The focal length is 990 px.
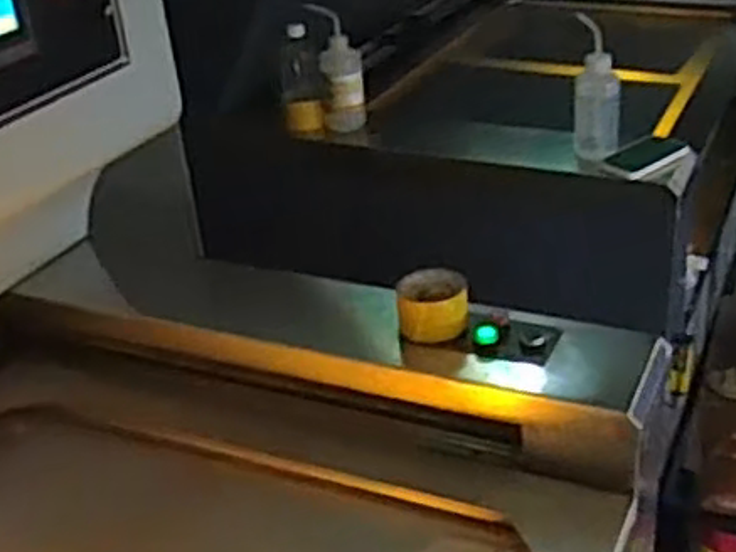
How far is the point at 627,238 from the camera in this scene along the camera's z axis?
1.665m

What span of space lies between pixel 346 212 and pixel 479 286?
12.20 inches

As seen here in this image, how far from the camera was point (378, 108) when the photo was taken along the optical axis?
288.3cm

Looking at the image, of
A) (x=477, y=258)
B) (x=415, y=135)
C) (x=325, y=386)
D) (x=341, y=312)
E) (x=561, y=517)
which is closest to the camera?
(x=561, y=517)

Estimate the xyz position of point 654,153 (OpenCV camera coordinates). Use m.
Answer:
(0.480, -0.204, 1.620)

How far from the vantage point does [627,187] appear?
1.640 metres

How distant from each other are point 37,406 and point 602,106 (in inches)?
37.56

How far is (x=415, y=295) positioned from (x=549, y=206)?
22.88 inches

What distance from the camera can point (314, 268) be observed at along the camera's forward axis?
205.8 cm

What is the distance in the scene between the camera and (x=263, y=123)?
194.9 cm

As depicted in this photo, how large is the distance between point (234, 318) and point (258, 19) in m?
0.635

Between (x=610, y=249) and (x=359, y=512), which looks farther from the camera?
(x=610, y=249)

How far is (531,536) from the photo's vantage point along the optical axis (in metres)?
1.049

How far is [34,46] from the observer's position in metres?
1.089

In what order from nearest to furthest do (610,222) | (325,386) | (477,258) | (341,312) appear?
(325,386)
(610,222)
(477,258)
(341,312)

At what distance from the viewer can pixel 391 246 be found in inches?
77.35

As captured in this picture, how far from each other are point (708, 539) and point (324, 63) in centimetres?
111.5

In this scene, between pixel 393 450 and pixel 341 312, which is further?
pixel 341 312

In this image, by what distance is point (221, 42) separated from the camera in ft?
6.153

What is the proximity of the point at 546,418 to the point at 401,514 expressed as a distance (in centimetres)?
23.1

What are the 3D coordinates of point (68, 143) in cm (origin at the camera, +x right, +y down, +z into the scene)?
(-33.1, -14.8, 115.8)

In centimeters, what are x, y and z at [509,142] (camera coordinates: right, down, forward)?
(40.8, -38.1, 280.3)
